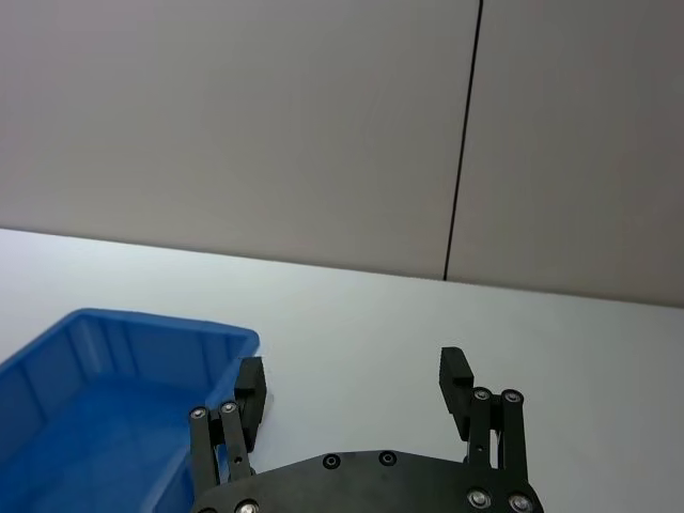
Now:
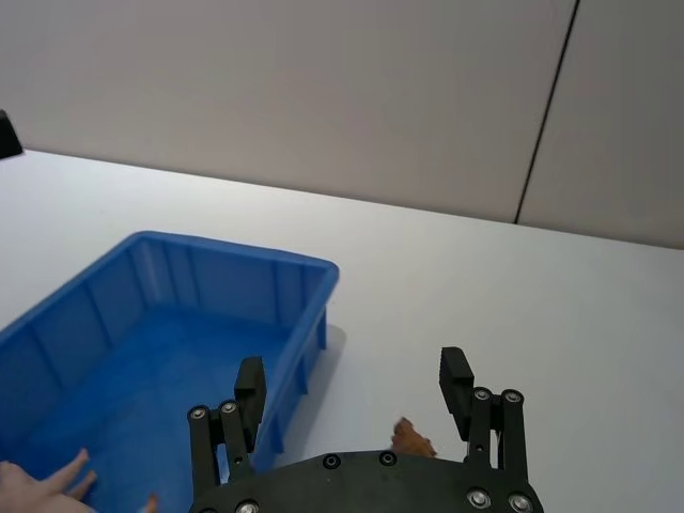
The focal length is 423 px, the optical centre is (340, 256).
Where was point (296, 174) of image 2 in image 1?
[242, 243]
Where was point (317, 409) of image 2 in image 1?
hidden
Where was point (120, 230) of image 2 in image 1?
[68, 305]
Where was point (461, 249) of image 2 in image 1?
[389, 307]
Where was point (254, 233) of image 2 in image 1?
[198, 302]
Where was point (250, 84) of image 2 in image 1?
[195, 165]
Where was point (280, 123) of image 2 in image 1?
[224, 198]
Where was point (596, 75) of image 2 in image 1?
[492, 150]
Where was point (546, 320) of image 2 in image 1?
hidden
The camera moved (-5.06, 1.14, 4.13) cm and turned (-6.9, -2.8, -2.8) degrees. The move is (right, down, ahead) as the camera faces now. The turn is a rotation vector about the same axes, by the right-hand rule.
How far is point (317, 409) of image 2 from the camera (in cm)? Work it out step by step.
Match in image 1: hidden, so can't triangulate
Estimated depth ≈ 29.4 cm
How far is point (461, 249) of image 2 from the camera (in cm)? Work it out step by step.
Match in image 1: (389, 307)
Lens distortion: small
Without the rotation = (389, 307) rotated by (6.9, 2.8, 2.8) degrees = (408, 259)
Shift in x = 408 − 461 = -53 px
Pixels from centre = 408 − 340 = 68 px
Depth = (focal length × move right − pixels from centre × move ahead) / shift = (423 × (-5.06) − 68 × 4.13) / (-53) = (-2140.38 − 280.84) / (-53) = -2421.22 / (-53) = 45.7 cm
